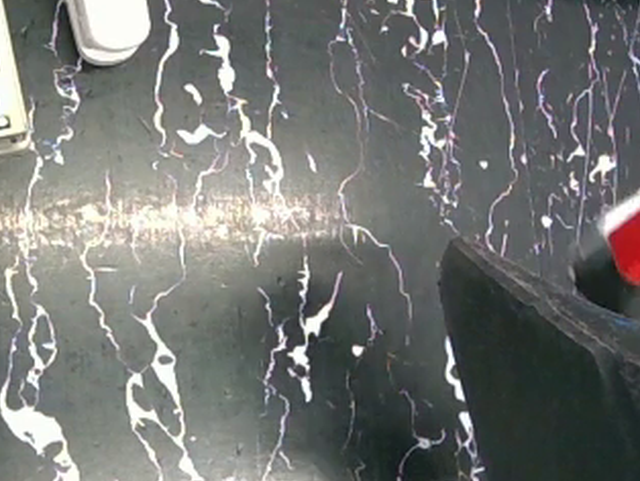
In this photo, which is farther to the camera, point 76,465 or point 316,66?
point 316,66

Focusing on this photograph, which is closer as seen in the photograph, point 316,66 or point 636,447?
point 636,447

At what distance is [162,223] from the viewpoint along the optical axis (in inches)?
14.62

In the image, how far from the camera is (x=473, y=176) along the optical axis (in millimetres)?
446

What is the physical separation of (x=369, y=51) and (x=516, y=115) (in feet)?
0.312

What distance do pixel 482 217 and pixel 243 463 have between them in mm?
181

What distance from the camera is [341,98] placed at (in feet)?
1.366

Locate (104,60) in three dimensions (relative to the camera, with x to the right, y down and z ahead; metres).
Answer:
(-0.099, -0.083, 0.354)

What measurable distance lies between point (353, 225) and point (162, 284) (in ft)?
0.341

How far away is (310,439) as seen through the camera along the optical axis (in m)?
0.393

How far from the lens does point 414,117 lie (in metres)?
0.434

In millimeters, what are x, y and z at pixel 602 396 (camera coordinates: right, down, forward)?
(31, 17, 95)

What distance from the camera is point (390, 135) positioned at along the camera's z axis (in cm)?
42.6

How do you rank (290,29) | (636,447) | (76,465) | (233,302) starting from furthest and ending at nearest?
(290,29)
(233,302)
(76,465)
(636,447)

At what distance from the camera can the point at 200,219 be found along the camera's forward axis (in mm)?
379

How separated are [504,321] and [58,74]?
290 millimetres

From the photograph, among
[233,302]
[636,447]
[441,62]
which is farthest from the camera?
[441,62]

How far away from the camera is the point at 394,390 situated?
41.4 cm

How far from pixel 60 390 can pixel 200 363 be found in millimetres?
65

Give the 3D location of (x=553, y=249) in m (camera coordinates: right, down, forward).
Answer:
(0.127, 0.004, 0.462)

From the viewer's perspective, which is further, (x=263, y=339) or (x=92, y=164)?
(x=263, y=339)

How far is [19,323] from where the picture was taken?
0.340 meters

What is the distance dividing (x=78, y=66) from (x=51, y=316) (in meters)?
0.117
